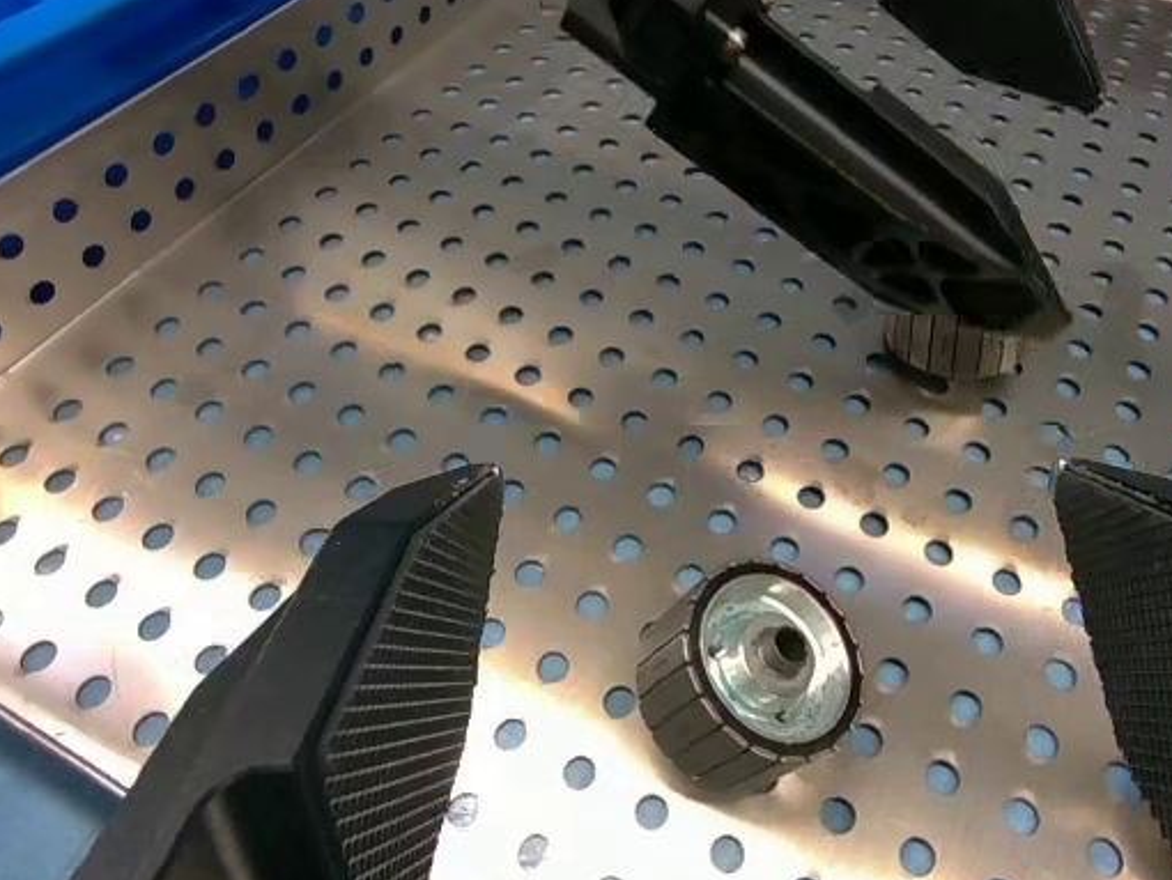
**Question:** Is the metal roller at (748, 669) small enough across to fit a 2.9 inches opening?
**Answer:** Yes.

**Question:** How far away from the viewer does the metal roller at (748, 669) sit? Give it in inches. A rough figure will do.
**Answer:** 6 inches.

